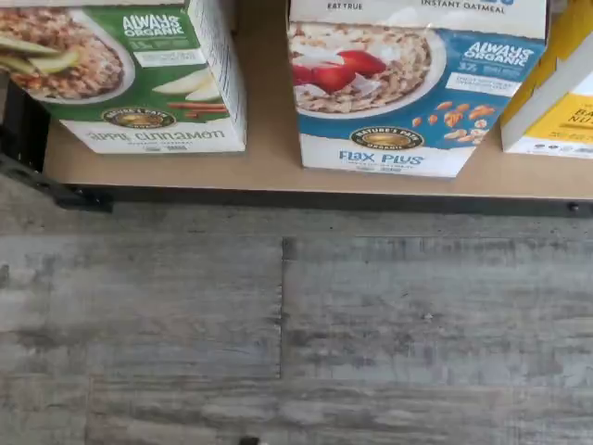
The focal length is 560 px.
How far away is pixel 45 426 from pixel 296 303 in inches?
10.13

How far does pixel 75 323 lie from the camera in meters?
0.534

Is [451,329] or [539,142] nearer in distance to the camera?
[539,142]

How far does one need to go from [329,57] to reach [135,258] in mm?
327

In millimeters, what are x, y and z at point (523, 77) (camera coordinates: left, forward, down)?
(-112, 289, -80)

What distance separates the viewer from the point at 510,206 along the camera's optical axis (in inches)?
19.03

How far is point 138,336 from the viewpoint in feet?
1.732

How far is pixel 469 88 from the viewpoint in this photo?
30.9 centimetres

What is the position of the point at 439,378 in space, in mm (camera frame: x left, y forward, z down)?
(-122, 506, 131)

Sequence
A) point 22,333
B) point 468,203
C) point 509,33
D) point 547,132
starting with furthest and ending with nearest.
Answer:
point 22,333
point 468,203
point 547,132
point 509,33

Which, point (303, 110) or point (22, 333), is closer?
point (303, 110)

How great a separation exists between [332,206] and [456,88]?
222 mm

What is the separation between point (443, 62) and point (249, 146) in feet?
0.717

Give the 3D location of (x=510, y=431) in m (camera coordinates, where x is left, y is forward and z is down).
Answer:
(-0.181, 0.496, 0.175)

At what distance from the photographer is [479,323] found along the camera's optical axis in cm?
51.2

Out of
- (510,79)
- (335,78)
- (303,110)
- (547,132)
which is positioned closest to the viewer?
(510,79)

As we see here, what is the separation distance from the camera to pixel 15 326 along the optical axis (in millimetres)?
537

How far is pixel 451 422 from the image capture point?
499mm

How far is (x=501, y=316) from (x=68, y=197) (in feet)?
1.333

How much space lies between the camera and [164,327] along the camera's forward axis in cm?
52.8

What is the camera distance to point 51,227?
1.807ft

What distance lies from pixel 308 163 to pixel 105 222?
22.7cm

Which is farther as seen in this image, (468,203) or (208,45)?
(468,203)
